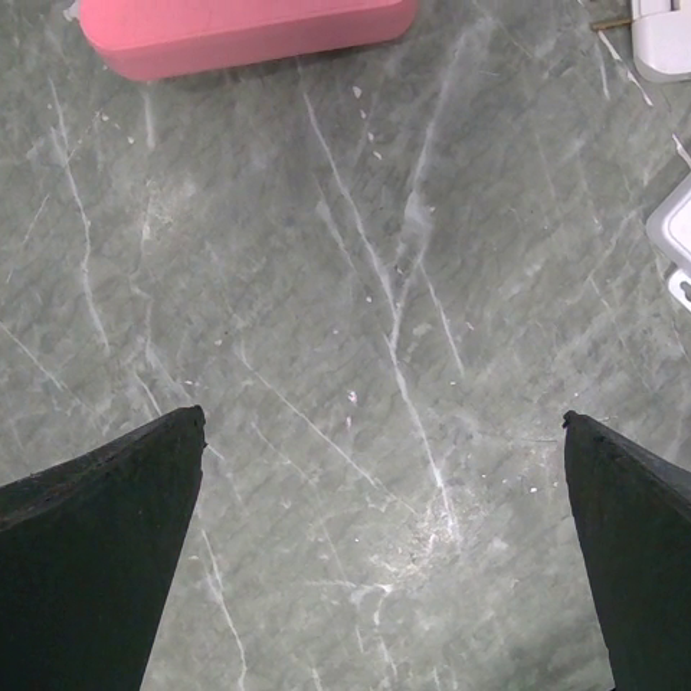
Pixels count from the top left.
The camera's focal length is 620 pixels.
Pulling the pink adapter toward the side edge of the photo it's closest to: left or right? left
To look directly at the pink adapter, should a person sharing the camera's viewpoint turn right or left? left
